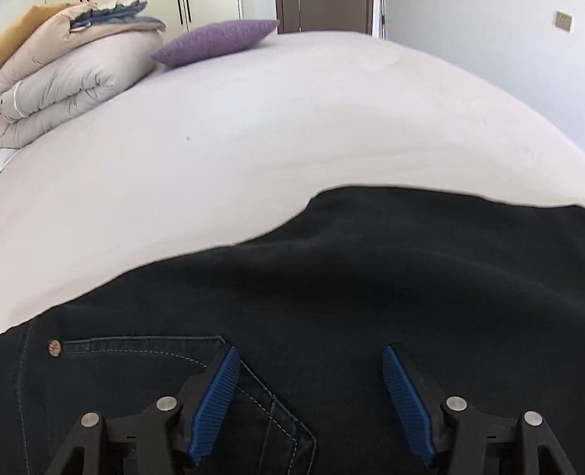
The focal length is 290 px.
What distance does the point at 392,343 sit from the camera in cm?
11.4

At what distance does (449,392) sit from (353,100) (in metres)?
0.367

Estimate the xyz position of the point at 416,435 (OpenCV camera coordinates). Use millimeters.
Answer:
(35, 56, 62)

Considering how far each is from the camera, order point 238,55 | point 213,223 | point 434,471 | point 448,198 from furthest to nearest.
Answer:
point 238,55 > point 213,223 > point 448,198 > point 434,471

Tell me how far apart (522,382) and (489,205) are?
0.122 metres

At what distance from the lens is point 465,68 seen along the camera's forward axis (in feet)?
4.364

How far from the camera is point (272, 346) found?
0.120 m

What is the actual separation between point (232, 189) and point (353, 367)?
0.574 ft

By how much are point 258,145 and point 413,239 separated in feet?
0.639

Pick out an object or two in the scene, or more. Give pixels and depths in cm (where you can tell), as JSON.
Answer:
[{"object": "rolled beige duvet", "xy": [63, 88]}, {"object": "purple pillow", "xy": [216, 41], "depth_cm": 72.9}, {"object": "white bed", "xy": [262, 148], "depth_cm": 27.8}]

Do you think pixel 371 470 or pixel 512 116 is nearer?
pixel 371 470

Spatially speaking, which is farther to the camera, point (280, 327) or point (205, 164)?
point (205, 164)

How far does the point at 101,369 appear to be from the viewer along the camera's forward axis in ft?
0.367

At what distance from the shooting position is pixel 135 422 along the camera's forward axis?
0.063 metres

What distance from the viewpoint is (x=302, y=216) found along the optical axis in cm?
17.4

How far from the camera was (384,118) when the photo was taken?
1.017 ft

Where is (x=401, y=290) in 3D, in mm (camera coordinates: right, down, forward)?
(51, 24, 125)

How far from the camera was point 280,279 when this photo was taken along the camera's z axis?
13.8cm
